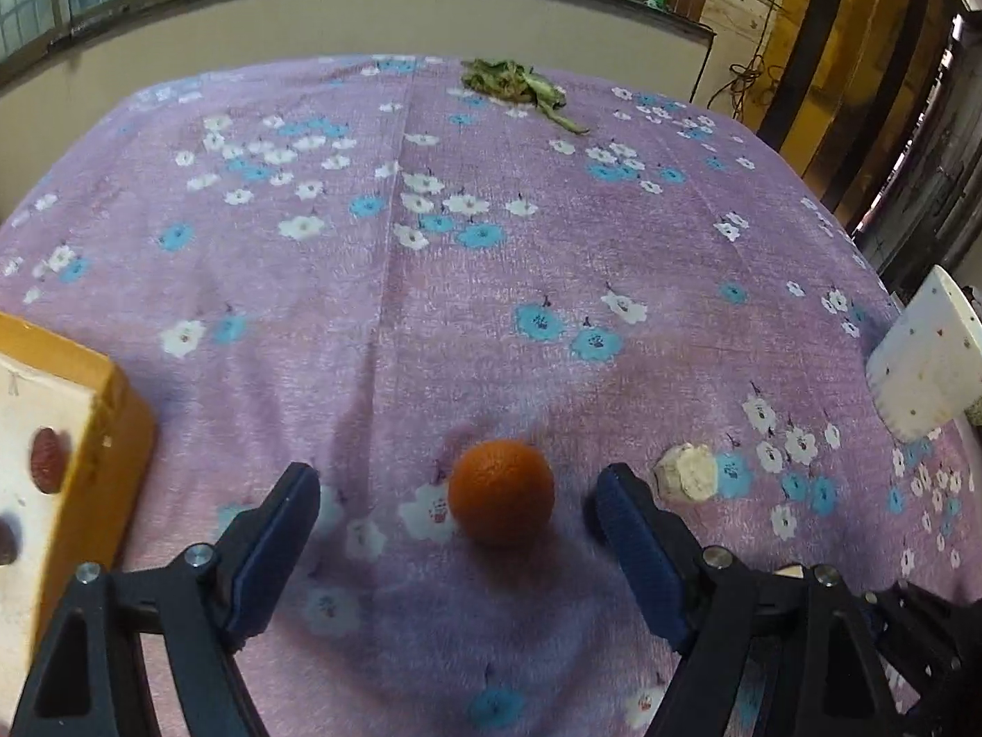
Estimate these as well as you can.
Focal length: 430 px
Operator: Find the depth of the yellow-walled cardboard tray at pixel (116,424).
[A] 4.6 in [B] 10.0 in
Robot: [A]
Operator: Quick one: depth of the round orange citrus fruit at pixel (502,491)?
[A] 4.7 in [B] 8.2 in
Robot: [A]
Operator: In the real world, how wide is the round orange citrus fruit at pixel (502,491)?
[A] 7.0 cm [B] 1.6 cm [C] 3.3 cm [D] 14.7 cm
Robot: [C]
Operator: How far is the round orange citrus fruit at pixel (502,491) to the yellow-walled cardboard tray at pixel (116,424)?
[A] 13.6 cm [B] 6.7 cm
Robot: [A]
